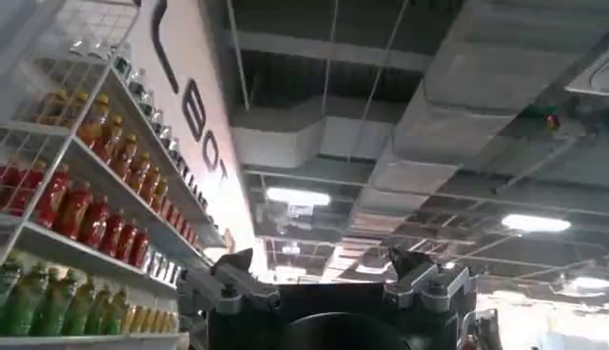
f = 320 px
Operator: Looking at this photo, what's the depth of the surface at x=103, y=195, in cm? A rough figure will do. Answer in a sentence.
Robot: The range from the camera to the surface at x=103, y=195 is 89 centimeters.
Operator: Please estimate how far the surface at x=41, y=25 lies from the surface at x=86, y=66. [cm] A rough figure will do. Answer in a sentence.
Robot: The straight-line distance between the surface at x=41, y=25 and the surface at x=86, y=66 is 18 centimeters.
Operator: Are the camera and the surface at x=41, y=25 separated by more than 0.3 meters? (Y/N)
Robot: Y
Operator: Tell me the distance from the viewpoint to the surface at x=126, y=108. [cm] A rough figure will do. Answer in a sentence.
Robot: In this image, the depth of the surface at x=126, y=108 is roughly 91 centimeters.
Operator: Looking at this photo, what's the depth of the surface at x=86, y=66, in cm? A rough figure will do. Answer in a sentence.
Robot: The distance between the lens and the surface at x=86, y=66 is 78 centimeters.
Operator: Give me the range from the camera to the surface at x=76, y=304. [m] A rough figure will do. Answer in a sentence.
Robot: The surface at x=76, y=304 is at a depth of 0.80 meters.
